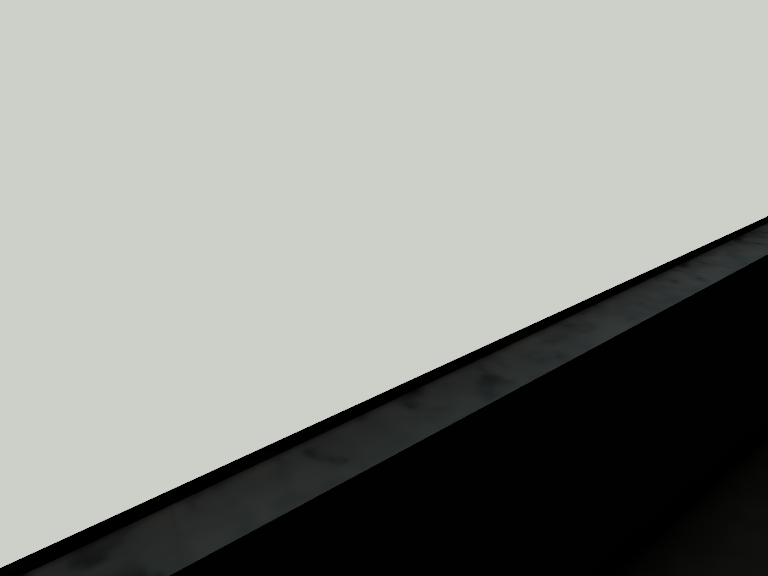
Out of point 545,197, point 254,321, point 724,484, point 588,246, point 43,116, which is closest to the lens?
point 43,116

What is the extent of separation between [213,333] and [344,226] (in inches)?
4.00

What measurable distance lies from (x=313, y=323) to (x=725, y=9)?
518 millimetres

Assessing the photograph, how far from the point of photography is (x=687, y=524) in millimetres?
727

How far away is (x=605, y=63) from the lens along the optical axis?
0.547 m

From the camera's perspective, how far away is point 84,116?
303mm

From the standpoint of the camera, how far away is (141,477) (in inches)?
14.60

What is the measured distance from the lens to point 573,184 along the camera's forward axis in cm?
56.3

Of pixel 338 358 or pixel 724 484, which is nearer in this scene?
pixel 338 358

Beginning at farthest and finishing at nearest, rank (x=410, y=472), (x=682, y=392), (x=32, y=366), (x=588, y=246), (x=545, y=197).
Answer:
(x=682, y=392) > (x=588, y=246) > (x=545, y=197) > (x=410, y=472) > (x=32, y=366)

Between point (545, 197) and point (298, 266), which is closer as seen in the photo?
point (298, 266)

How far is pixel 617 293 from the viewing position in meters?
0.637

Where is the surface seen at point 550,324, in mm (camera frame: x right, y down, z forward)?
(140, 31, 578)

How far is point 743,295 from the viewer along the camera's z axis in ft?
2.345

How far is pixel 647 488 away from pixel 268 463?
0.444m

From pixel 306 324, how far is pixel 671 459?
47.5 centimetres

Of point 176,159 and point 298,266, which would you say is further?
point 298,266

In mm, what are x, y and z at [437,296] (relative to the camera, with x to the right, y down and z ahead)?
(38, 6, 490)

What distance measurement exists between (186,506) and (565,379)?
0.953 ft

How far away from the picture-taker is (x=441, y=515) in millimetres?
461

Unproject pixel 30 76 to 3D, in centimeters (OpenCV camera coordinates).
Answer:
(-14.7, -8.8, 28.5)

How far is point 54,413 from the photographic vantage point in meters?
0.330

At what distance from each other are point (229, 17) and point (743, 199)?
26.65 inches
